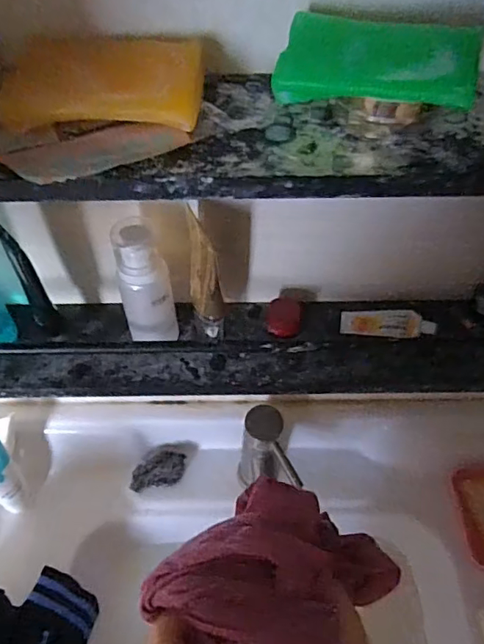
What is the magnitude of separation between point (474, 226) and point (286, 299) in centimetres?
18.4

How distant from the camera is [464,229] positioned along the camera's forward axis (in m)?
0.476

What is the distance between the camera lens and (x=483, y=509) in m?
0.692

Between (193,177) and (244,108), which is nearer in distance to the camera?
(193,177)

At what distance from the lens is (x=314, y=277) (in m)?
0.528

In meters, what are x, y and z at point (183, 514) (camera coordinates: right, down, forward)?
(-0.079, 0.264, 0.723)

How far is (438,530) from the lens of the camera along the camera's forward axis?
0.709 meters

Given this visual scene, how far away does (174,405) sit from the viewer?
0.741 m

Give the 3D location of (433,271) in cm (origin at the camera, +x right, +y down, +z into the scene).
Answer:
(17.8, -4.7, 49.8)

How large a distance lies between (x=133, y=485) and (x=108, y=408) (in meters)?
0.111

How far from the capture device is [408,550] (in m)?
0.723

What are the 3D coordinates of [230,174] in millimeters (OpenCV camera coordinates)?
(-6, -82, 298)

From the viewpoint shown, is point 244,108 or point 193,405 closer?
point 244,108

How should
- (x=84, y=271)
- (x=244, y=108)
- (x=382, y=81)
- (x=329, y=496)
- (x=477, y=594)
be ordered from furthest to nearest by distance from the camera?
(x=329, y=496), (x=477, y=594), (x=84, y=271), (x=244, y=108), (x=382, y=81)

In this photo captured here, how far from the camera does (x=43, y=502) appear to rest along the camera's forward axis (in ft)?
2.362

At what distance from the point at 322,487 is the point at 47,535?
0.392 meters

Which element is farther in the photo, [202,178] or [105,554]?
[105,554]

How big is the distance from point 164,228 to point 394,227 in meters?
0.214

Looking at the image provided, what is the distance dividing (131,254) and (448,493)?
0.552 meters

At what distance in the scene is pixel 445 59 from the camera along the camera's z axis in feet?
0.905

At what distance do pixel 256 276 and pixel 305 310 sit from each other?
6.2 cm

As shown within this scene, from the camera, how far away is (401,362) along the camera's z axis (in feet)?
1.674

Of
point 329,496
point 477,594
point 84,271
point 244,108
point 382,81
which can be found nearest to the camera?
point 382,81
